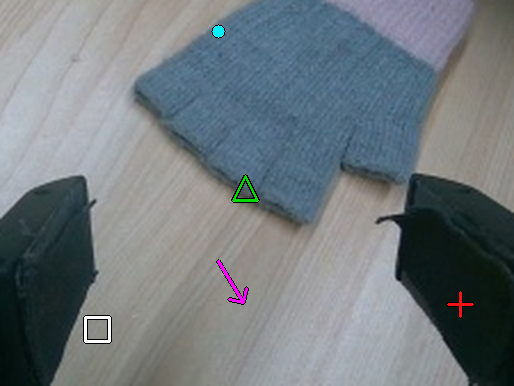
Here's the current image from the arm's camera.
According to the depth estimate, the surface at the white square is 162 mm from the camera.
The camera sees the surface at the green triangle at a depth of 199 mm.
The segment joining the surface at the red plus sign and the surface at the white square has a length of 119 mm.
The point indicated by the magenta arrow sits 180 mm from the camera.
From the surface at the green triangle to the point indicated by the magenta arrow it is 46 mm.
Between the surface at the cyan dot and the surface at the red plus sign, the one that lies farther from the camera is the surface at the cyan dot.
